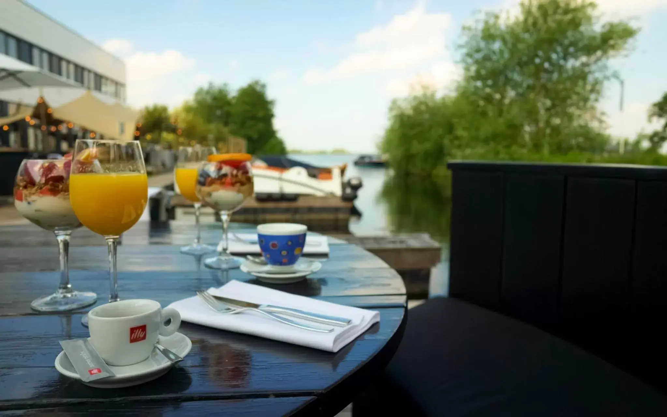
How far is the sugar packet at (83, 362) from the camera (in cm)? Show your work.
Edges: (59, 341), (114, 375)
Real size ≈ 7.5 cm
Size in the image = √((114 − 59)² + (375 − 341)²) = 65 px
Focal length ≈ 490 px
Depth = focal length × real size / size in the image = 490 × 7.5 / 65 = 56.5 cm
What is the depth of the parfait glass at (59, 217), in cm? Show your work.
Edges: (41, 159), (65, 311)
Real size ≈ 28.6 cm
Size in the image = √((65 − 41)² + (311 − 159)²) = 154 px
Depth = focal length × real size / size in the image = 490 × 28.6 / 154 = 91.0 cm
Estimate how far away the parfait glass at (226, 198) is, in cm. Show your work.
Edges: (224, 154), (224, 269)
Real size ≈ 28.8 cm
Size in the image = 269 − 154 = 115 px
Depth = focal length × real size / size in the image = 490 × 28.8 / 115 = 122.7 cm
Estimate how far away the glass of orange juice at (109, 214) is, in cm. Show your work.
Edges: (110, 140), (110, 301)
Real size ≈ 27.2 cm
Size in the image = 301 − 140 = 161 px
Depth = focal length × real size / size in the image = 490 × 27.2 / 161 = 82.8 cm
